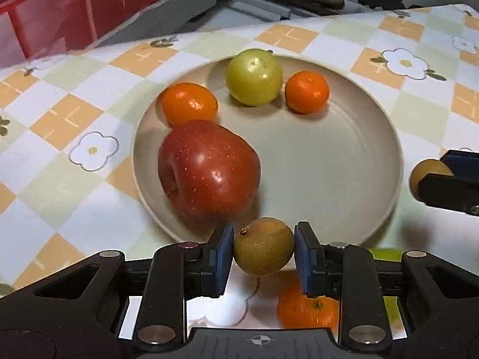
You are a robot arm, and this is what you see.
> To push the red apple near (x=209, y=170) away from the orange near (x=307, y=90), should I put my hand on the right or left side of the red apple near (x=209, y=170), as seen from the camera?
right
> Would a rightward swipe starting at the orange near (x=307, y=90), as seen by the camera, head toward the red apple near (x=209, y=170)?
no
